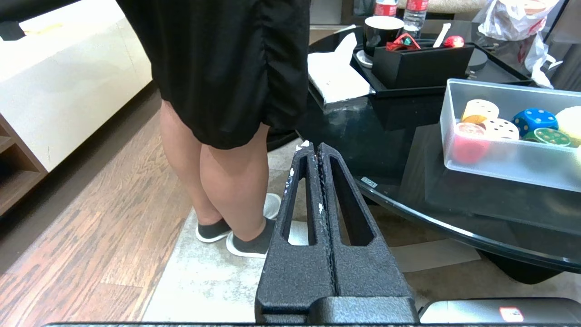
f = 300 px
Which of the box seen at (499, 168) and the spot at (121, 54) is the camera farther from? spot at (121, 54)
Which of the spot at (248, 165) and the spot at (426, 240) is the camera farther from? spot at (426, 240)
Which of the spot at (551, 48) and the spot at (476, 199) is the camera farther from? spot at (551, 48)
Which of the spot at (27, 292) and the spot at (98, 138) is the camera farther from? spot at (98, 138)
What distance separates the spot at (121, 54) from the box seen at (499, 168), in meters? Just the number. 1.384
